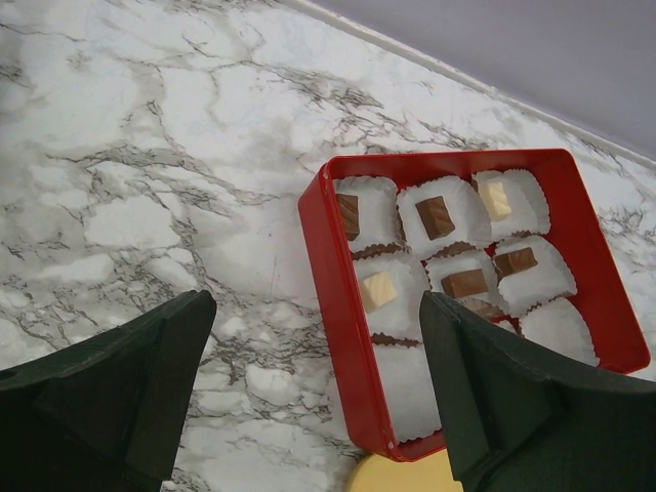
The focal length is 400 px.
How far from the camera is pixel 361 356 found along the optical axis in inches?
9.79

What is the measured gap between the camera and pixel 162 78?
31.3cm

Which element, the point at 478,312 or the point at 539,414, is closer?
the point at 539,414

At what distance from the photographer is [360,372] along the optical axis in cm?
25.2

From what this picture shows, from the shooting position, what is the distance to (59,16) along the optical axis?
0.30m

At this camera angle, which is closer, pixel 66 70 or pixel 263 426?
pixel 263 426

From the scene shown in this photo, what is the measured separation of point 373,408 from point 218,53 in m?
0.30

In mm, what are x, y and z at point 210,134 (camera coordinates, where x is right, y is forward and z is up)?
(-95, 314, 91)

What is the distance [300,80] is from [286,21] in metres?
0.07

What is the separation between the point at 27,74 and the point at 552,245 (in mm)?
457

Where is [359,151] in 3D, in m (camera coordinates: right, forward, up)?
(0.025, 0.360, 0.089)

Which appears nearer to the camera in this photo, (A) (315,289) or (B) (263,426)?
(B) (263,426)

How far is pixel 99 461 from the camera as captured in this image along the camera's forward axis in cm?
8.0

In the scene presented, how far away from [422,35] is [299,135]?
7.39 inches

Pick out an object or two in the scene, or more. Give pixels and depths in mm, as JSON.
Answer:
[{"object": "box", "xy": [343, 328], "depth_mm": 268}]

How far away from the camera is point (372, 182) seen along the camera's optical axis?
33.0cm

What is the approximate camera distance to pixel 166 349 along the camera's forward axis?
0.11 m

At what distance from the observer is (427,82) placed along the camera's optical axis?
41.6cm
